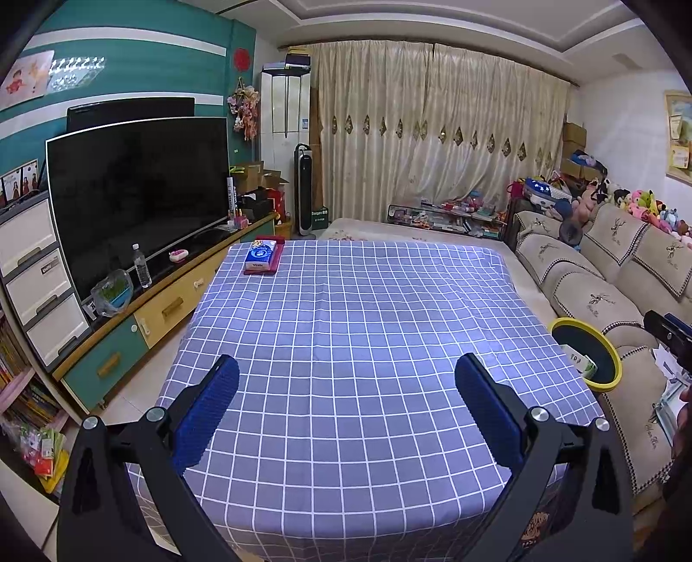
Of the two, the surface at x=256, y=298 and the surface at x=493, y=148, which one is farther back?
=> surface at x=493, y=148
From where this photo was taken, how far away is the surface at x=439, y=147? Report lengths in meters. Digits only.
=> 2.48
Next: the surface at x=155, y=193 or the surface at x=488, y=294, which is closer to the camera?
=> surface at x=488, y=294
